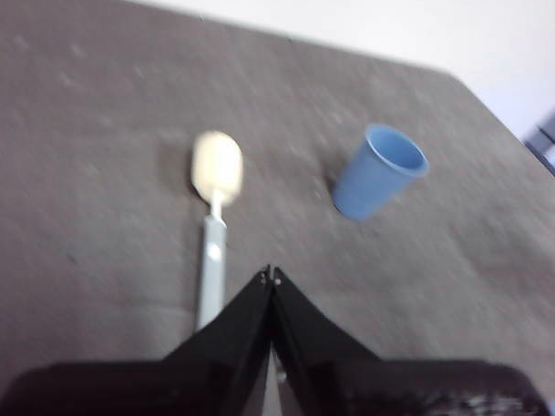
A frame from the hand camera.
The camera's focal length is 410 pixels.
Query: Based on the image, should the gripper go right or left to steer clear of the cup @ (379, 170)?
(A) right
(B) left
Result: B
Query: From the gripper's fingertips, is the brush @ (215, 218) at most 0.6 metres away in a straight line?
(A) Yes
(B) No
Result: A
